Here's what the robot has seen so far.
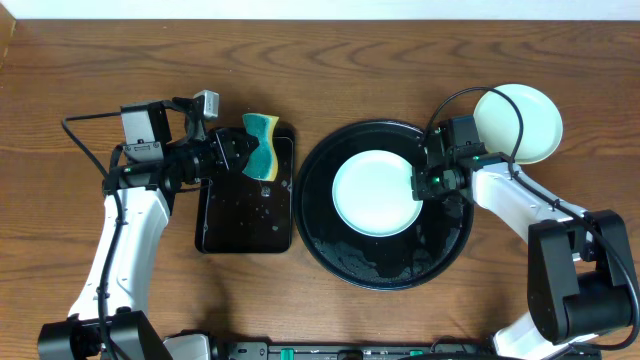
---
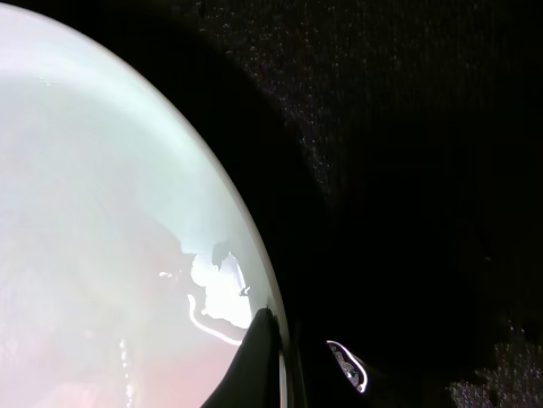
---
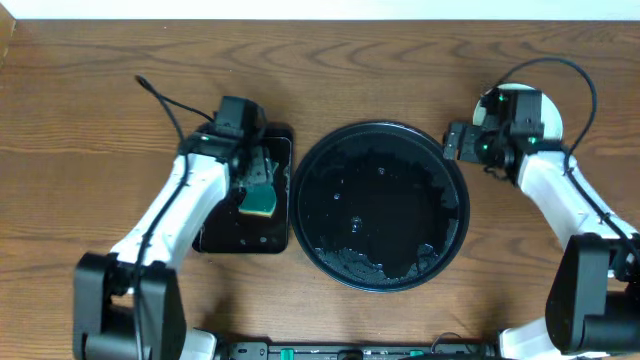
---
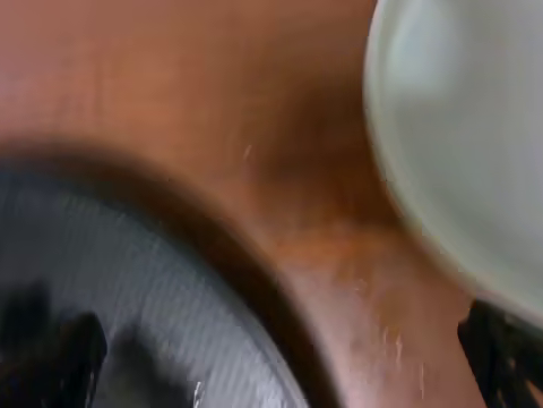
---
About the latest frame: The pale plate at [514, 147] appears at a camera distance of 14.5 cm.
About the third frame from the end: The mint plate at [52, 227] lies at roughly 12.4 cm from the camera.
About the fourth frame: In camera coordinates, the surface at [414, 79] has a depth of 14.9 cm.
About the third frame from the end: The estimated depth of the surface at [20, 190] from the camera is 12.4 cm.
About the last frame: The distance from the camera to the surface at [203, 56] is 18.0 cm.
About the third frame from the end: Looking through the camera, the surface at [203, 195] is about 10.6 cm away.
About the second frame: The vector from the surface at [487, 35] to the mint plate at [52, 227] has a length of 13.9 cm.
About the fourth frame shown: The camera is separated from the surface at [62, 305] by 18.2 cm.
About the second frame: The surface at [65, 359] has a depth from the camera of 13.2 cm.
